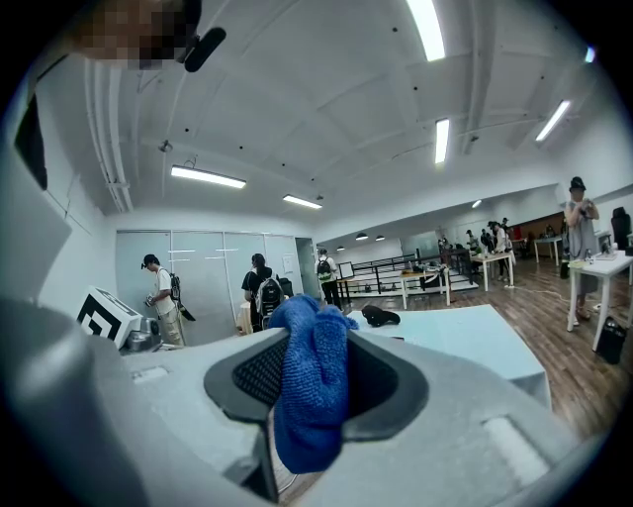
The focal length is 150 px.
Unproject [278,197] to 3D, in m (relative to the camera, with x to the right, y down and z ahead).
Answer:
(-1.245, -1.840, 4.469)

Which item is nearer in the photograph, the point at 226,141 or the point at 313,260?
the point at 226,141

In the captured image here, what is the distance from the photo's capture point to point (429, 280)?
2563 millimetres

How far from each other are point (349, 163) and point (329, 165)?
1.766 ft

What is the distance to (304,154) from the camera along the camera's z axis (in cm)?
301.8

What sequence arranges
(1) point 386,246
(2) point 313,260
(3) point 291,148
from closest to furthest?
(3) point 291,148 < (2) point 313,260 < (1) point 386,246

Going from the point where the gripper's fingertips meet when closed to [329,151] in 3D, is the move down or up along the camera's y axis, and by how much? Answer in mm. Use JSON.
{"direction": "up", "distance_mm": 2441}

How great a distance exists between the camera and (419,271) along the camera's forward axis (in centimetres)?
280.5

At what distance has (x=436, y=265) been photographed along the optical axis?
102.26 inches

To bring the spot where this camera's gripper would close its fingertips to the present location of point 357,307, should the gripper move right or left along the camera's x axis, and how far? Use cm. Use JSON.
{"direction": "right", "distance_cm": 107.5}

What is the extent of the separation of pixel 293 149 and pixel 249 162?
1008mm

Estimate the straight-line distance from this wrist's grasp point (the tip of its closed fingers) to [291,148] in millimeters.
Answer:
3560

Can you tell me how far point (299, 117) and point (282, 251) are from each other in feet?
10.840

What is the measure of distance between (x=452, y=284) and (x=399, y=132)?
409.6 centimetres

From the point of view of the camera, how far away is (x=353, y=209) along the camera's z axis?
4749mm

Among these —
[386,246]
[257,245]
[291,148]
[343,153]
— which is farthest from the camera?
[386,246]

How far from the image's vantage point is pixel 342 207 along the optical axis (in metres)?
4.971

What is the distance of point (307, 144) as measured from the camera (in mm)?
2701

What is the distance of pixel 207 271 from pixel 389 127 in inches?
190.69

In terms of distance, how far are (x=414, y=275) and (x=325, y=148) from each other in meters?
3.341

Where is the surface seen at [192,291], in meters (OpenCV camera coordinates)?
(-2.529, 0.727, 2.451)

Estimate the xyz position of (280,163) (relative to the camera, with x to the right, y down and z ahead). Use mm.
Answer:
(-888, -2185, 3175)

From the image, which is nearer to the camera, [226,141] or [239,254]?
[226,141]

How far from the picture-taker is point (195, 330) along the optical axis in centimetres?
232.3

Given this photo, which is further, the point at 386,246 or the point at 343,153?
the point at 386,246

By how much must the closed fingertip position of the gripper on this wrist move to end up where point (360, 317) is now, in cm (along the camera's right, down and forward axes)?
(38.8, 49.8, 114.2)

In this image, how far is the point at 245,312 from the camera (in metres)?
2.768
